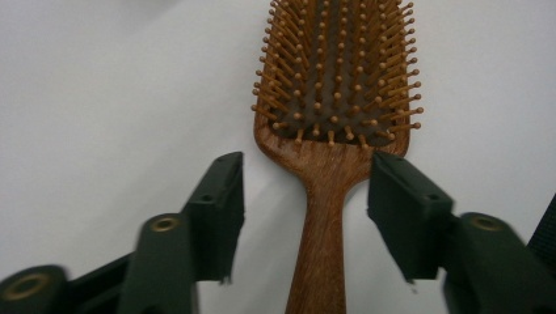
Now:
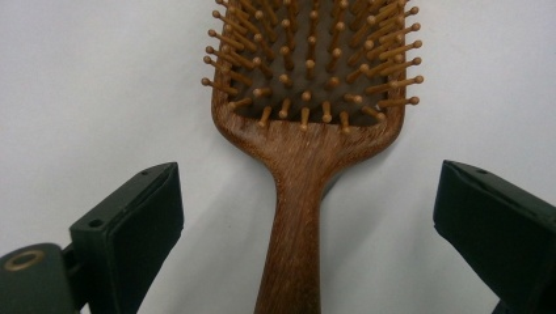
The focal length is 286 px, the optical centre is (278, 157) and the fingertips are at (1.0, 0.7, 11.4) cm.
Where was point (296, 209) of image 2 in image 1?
[324, 210]
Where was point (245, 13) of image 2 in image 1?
[283, 59]
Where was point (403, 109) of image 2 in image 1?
[408, 133]
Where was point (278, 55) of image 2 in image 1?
[312, 89]
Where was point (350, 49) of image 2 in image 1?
[366, 87]
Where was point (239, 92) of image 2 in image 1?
[278, 117]
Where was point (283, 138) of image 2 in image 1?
[313, 154]
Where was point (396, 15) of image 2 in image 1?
[400, 63]
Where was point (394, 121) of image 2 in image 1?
[401, 143]
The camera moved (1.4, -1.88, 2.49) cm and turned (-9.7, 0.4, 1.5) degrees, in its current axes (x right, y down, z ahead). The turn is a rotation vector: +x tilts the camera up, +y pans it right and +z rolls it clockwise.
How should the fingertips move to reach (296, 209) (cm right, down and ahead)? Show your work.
Same point in image 1: (324, 210)
Lens distortion: small
Corrected for the turn = (324, 210) rotated by (9.7, -0.4, -1.5) degrees = (322, 160)
Shift in y = 160 - 209 = -49 px
Pixels from centre = 160 - 157 = 3 px
Depth = (focal length * move down - pixels from centre * move ahead) / shift = (286 * (-1.88) - 3 * 2.49) / (-49) = (-537.68 - 7.47) / (-49) = -545.15 / (-49) = 11.1 cm
Right of the camera = (x - centre x) * depth / focal length = (296 - 278) * 11.1 / 286 = 0.7 cm
Down from the camera = (y - centre y) * depth / focal length = (209 - 157) * 11.1 / 286 = 2.0 cm
From the fingertips = (right, down, depth) - fingertips = (0.7, 2.0, 11.1) - (1.0, 0.7, 11.4) = (-0.3, 1.3, -0.3) cm
Between the fingers? maybe
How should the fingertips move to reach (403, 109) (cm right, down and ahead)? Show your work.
Same point in image 1: (408, 133)
Lens distortion: small
Corrected for the turn = (408, 133) rotated by (9.7, -0.4, -1.5) degrees = (408, 80)
Shift in y = 80 - 109 = -29 px
Pixels from centre = 80 - 157 = -77 px
Depth = (focal length * move down - pixels from centre * move ahead) / shift = (286 * (-1.88) - (-77) * 2.49) / (-29) = (-537.68 - (-191.73)) / (-29) = -345.95 / (-29) = 11.9 cm
Right of the camera = (x - centre x) * depth / focal length = (403 - 278) * 11.9 / 286 = 5.2 cm
Down from the camera = (y - centre y) * depth / focal length = (109 - 157) * 11.9 / 286 = -2.0 cm
From the fingertips = (right, down, depth) - fingertips = (5.2, -2.0, 11.9) - (1.0, 0.7, 11.4) = (4.2, -2.7, 0.5) cm
Between the fingers? no
